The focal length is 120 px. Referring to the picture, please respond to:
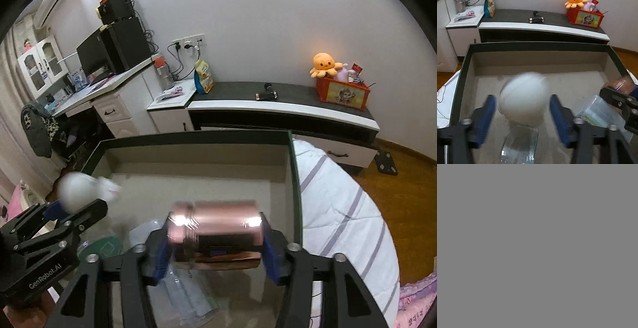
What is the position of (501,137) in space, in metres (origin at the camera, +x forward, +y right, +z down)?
(0.152, -0.046, 0.078)

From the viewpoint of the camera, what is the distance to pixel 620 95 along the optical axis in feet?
0.39

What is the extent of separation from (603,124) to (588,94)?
99mm

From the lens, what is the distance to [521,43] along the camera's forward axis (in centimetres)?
18.9

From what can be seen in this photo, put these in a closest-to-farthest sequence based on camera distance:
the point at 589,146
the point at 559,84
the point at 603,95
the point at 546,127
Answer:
the point at 589,146 < the point at 603,95 < the point at 546,127 < the point at 559,84

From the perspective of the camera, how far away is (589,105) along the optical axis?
0.14 metres

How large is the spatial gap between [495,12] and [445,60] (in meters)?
0.64

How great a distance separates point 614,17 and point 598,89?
58.16 inches

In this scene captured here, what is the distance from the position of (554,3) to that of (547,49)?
1.09m

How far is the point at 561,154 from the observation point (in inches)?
5.95

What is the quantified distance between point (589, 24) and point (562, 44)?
1.04 meters

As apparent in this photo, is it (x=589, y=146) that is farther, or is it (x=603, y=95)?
(x=603, y=95)

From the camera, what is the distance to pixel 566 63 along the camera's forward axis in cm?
23.8

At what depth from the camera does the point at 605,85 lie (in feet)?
0.56

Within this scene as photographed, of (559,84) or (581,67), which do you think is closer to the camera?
(559,84)

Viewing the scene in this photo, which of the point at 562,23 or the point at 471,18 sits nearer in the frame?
the point at 471,18

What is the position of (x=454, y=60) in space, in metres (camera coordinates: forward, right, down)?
(0.960, -0.790, -0.187)

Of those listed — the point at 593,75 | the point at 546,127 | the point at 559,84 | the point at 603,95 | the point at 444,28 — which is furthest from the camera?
the point at 444,28

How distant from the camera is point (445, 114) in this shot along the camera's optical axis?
0.496 feet

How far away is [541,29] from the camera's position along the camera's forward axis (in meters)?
0.87

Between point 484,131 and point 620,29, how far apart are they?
1843 mm

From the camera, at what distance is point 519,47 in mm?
193

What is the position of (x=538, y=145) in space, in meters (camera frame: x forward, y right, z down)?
(0.155, 0.004, 0.088)
